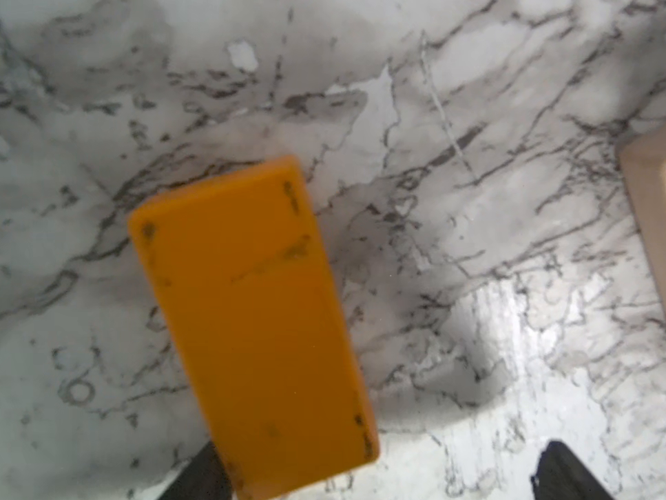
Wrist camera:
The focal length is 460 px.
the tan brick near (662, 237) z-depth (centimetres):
9.0
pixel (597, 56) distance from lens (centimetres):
8.6
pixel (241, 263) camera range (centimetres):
8.2
